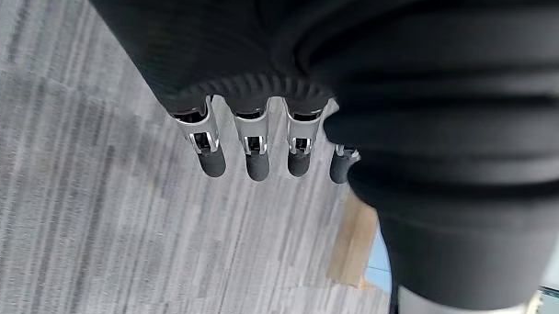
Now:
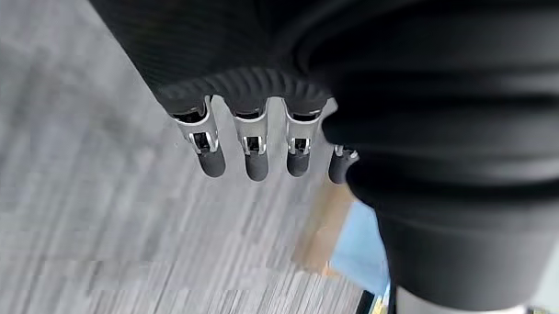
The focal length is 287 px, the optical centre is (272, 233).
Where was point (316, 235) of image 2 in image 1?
[348, 250]
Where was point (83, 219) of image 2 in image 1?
[153, 270]
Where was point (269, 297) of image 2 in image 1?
[309, 312]
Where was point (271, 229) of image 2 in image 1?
[305, 251]
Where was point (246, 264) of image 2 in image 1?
[286, 286]
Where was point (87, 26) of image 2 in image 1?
[147, 122]
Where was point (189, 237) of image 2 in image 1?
[235, 270]
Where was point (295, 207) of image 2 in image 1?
[325, 228]
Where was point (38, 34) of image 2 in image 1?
[113, 137]
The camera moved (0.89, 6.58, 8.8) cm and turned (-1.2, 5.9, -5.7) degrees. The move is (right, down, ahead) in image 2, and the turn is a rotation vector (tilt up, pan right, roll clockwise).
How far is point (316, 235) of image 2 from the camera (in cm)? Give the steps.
In image 1: (348, 250)
Lens distortion: small
With the camera's turn undone = (348, 250) rotated by (1.2, -5.9, 5.7) degrees = (315, 250)
Shift in y = 250 − 235 = 15 px
Pixels from centre = 250 − 233 = 17 px
Depth = (focal length × move down − pixels from centre × move ahead) / shift = (287 × 6.58 − 17 × 8.8) / 15 = (1888.46 − 149.6) / 15 = 1738.86 / 15 = 115.9 cm
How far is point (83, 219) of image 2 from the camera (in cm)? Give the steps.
In image 1: (153, 270)
Lens distortion: small
With the camera's turn undone = (153, 270) rotated by (1.2, -5.9, 5.7) degrees = (114, 252)
Shift in y = 252 − 219 = 33 px
Pixels from centre = 252 − 233 = 19 px
Depth = (focal length × move down − pixels from centre × move ahead) / shift = (287 × 6.58 − 19 × 8.8) / 33 = (1888.46 − 167.2) / 33 = 1721.26 / 33 = 52.2 cm
